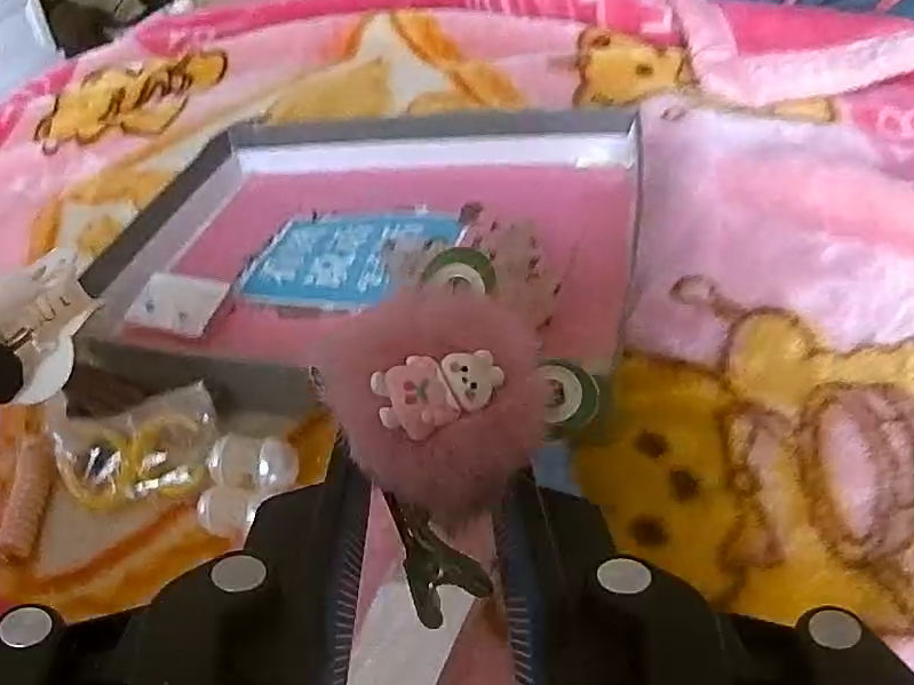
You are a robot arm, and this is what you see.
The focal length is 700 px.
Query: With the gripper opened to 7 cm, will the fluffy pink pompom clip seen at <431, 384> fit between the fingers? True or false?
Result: True
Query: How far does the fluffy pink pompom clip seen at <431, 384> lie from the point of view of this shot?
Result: It's 3.8 in away.
